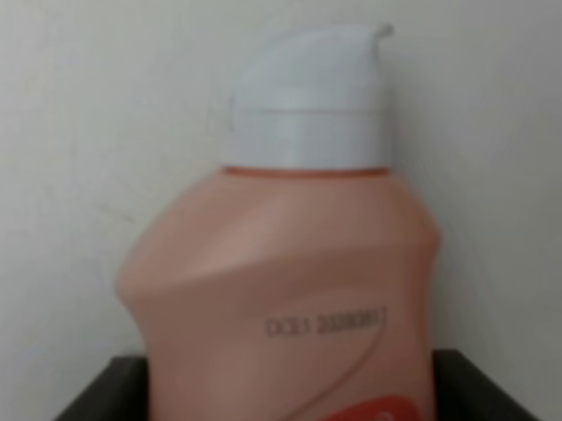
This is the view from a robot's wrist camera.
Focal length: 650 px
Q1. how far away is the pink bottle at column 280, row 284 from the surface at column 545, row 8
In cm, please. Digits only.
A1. 8.3

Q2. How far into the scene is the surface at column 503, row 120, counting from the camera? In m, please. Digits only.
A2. 0.140

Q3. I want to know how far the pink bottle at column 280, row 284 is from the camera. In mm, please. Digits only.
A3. 100

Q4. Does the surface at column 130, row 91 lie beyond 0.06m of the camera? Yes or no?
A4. yes

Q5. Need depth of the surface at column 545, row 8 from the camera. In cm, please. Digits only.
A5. 13.7

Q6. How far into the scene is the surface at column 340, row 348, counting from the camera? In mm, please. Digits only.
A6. 102

